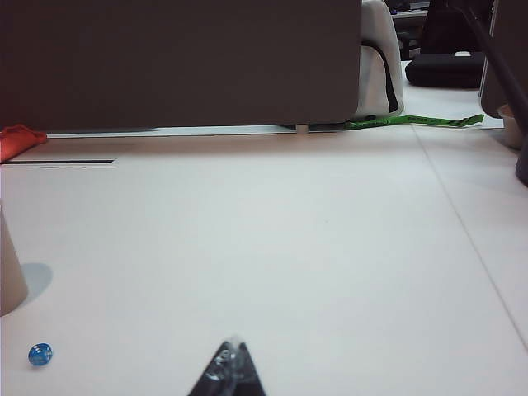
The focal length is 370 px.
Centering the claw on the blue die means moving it 16.4 cm to the left and 16.7 cm down.
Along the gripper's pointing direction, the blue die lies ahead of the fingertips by 11.3 cm.
